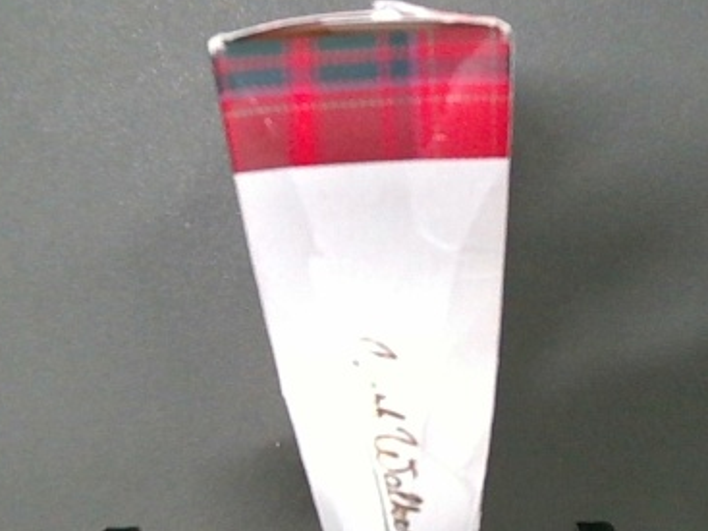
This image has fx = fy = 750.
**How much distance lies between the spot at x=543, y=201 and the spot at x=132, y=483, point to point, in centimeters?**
~14.9 cm.

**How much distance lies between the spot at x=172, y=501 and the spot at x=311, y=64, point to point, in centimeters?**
~17.2 cm.

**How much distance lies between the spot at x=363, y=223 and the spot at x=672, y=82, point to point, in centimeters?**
~13.0 cm.

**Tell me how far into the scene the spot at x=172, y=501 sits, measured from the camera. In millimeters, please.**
~230 mm.

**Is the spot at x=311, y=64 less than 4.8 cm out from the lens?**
No.

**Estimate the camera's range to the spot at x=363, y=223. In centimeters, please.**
~10.0 cm.

